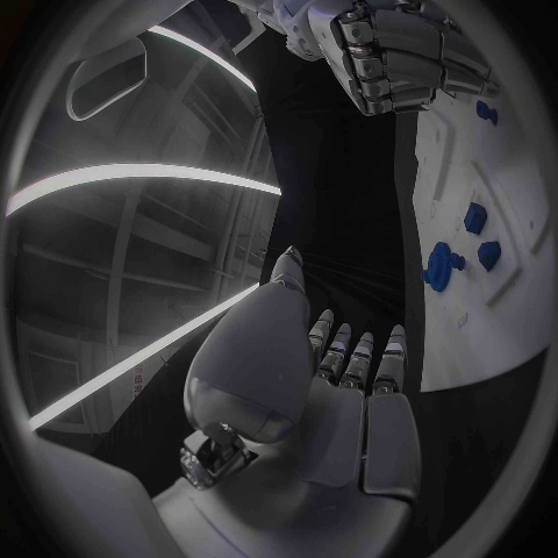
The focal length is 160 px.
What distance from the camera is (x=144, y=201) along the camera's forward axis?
1.468m

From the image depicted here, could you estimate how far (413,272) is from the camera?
12.71 inches

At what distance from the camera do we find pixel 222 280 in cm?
207.9

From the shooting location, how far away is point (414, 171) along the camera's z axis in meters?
0.295

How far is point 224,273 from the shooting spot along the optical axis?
6.705 ft
